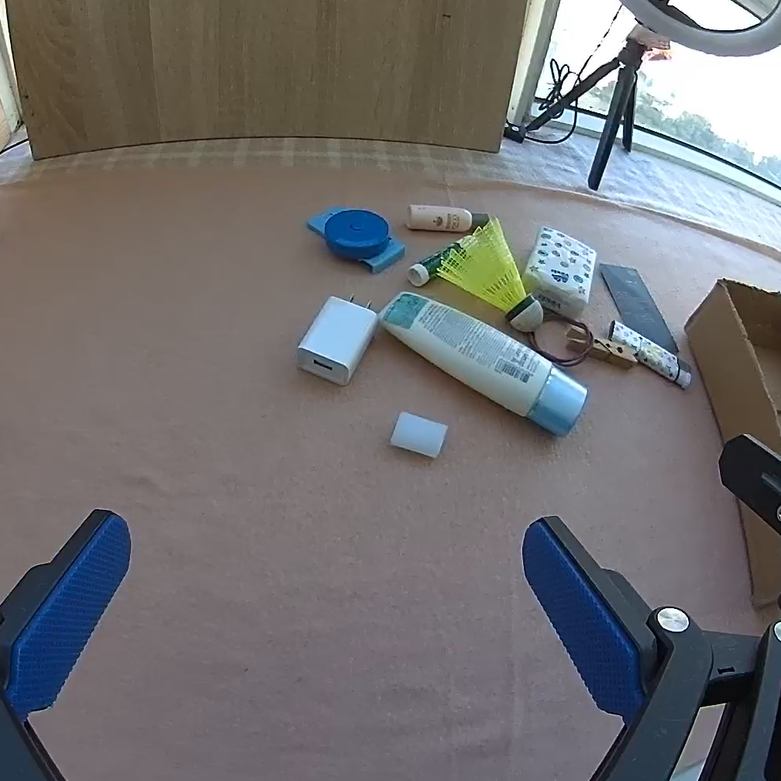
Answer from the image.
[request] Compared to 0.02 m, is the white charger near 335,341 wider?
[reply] yes
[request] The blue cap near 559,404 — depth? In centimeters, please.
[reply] 26.2 cm
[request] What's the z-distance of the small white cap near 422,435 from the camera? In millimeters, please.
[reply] 265 mm
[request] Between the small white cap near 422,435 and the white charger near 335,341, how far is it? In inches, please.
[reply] 3.0 in
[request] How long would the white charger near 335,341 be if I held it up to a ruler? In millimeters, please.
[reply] 53 mm
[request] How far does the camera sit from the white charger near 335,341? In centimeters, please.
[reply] 28.6 cm
